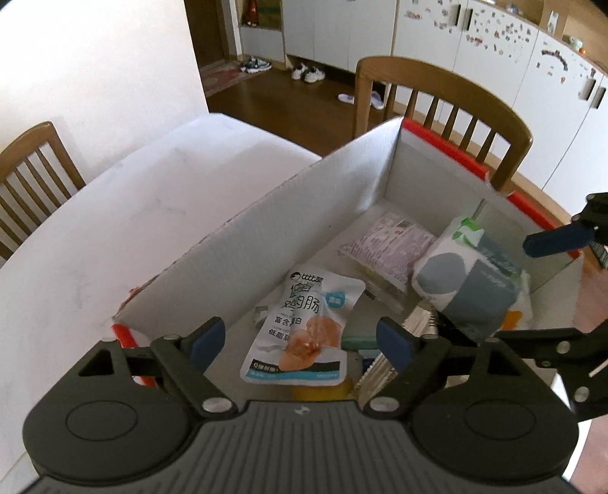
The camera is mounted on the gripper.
Pixel (x=253, y=31) sits 2062 millimetres from the camera.
The distance from the camera to the table located at (x=114, y=228) is 306 millimetres.
In this image, the depth of the purple-white packet located at (x=387, y=247) is roughly 225 millimetres.
Comparing the white snack pouch located at (x=304, y=326) and pixel (x=145, y=59), the more distant object is pixel (x=145, y=59).
